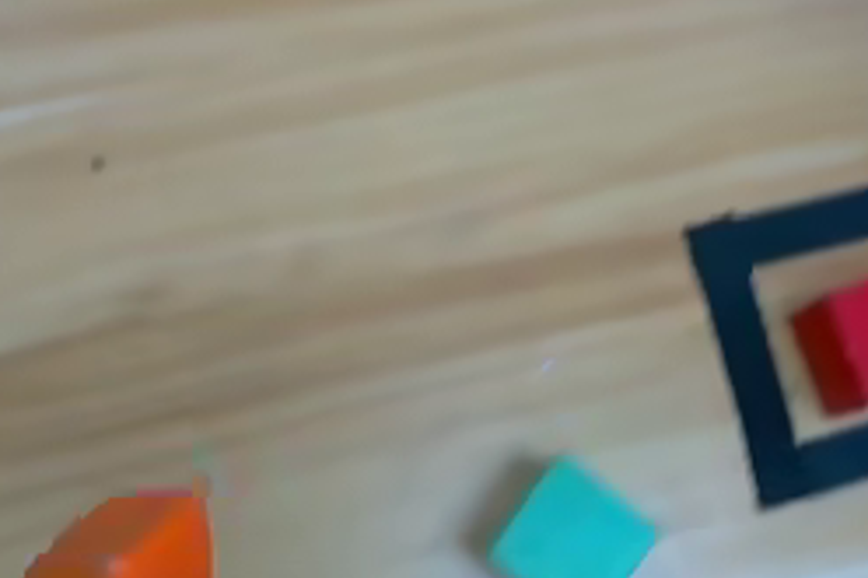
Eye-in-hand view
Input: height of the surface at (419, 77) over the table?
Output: Its height is 0.0 in.
